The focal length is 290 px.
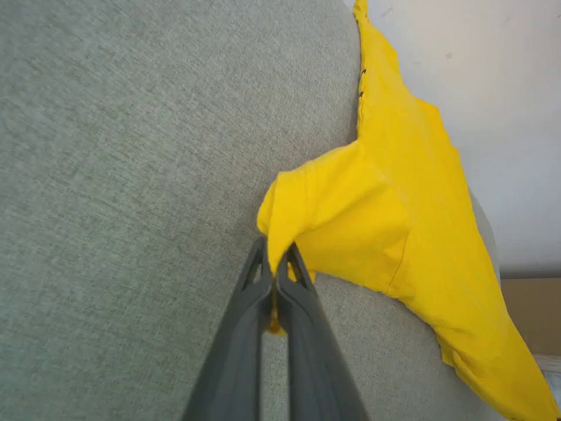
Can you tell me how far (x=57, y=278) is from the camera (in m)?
0.113

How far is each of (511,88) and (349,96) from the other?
439 millimetres

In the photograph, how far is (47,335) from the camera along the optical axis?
111mm

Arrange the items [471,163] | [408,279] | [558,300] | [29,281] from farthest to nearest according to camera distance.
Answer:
[558,300] > [471,163] > [408,279] > [29,281]

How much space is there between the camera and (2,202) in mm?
105

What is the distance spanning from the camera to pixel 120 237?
127mm

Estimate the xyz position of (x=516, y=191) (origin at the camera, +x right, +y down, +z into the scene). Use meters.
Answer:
(0.594, -0.047, 0.708)

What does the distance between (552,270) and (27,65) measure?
1.385m

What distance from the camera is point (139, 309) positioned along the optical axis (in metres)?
0.130

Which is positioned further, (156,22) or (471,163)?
(471,163)

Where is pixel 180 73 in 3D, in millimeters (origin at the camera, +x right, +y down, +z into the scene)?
(-53, -72, 151)

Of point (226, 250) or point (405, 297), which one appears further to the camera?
point (405, 297)

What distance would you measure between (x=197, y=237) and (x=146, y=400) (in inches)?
3.00

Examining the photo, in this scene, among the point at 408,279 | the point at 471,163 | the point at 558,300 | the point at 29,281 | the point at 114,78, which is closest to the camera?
the point at 29,281

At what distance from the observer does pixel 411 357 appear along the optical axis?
0.882 ft

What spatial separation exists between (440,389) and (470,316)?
8.9 centimetres

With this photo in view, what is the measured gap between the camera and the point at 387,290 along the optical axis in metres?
0.239

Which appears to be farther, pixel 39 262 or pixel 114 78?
pixel 114 78

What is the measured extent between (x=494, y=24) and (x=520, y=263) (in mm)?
908

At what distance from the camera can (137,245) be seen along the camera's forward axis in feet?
0.429

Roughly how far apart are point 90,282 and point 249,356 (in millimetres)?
91

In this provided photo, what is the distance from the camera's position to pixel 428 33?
0.461 meters

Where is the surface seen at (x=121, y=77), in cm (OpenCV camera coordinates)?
(-7.4, -6.2, 13.3)
